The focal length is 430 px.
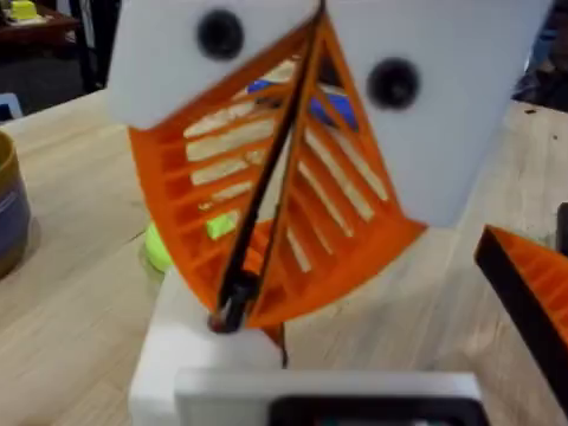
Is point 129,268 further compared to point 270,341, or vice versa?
point 129,268

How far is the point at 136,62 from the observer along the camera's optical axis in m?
0.118

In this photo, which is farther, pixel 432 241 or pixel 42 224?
pixel 432 241

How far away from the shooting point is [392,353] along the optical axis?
0.346m

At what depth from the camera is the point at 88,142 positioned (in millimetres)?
574

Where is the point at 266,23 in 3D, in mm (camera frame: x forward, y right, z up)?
(109, -4, 48)

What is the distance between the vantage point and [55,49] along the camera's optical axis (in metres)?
3.607

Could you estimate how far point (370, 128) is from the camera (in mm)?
116

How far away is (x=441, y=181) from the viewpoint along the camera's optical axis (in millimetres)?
116

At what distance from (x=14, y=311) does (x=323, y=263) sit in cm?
31.4

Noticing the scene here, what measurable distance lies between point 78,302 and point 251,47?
0.316 meters

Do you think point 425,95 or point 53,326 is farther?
point 53,326

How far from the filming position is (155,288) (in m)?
0.377

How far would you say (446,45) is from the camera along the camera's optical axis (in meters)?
0.104

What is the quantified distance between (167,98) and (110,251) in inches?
12.81

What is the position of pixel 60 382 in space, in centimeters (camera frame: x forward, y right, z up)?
(29.7, -15.5, -11.8)

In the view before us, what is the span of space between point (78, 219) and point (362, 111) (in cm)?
40.3

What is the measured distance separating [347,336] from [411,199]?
25.8cm

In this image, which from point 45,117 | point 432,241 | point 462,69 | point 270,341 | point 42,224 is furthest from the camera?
point 45,117

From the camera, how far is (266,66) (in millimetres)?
118

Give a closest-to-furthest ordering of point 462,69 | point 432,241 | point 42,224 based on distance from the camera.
point 462,69, point 42,224, point 432,241

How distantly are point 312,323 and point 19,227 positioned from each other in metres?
0.264

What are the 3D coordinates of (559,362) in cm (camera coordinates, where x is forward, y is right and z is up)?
(14.9, 9.5, -5.2)
